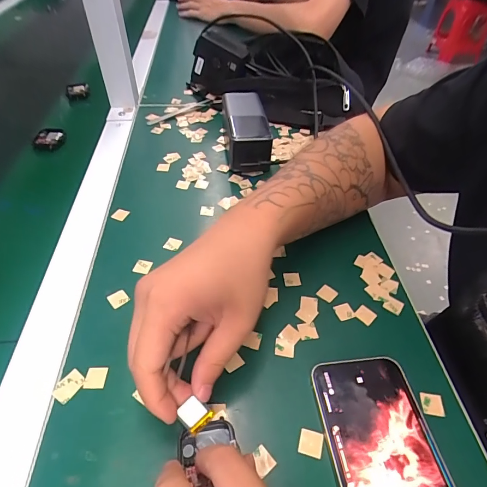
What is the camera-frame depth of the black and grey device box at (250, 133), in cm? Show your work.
Edge pixels: (243, 92), (252, 172)
Actual span parallel to the image plane ≈ 10.9 cm
Span in pixels = √((252 − 243)² + (172 − 92)²) = 81 px
Focal length ≈ 350 px
Distance = focal length × actual span ÷ span in pixels = 350 × 10.9 ÷ 81 = 47.1 cm
